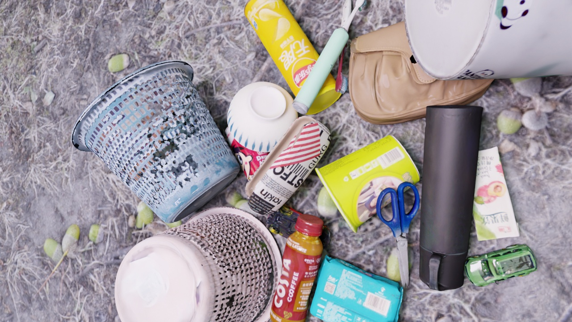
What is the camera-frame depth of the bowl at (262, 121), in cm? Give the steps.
Opposite edges: (281, 87), (238, 143)
True span across the view ≈ 11.3 cm
Apparent span = √((281 - 238)² + (143 - 87)²) = 71 px
Focal length ≈ 410 px
Distance from the camera = focal length · true span / apparent span = 410 · 11.3 / 71 = 65.3 cm
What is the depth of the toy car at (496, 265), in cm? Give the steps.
Opposite edges: (466, 274), (534, 256)
True span across the view ≈ 9.6 cm
Apparent span = √((534 - 466)² + (274 - 256)²) = 70 px
Distance from the camera = focal length · true span / apparent span = 410 · 9.6 / 70 = 56.2 cm
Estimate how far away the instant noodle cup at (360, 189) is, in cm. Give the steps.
Opposite edges: (333, 201), (408, 154)
True span across the view ≈ 13.0 cm
Apparent span = √((408 - 333)² + (201 - 154)²) = 89 px
Distance from the camera = focal length · true span / apparent span = 410 · 13.0 / 89 = 59.9 cm
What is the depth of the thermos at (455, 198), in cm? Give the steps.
Opposite edges: (454, 105), (443, 290)
True span across the view ≈ 24.4 cm
Apparent span = √((454 - 443)² + (290 - 105)²) = 185 px
Distance from the camera = focal length · true span / apparent span = 410 · 24.4 / 185 = 54.1 cm
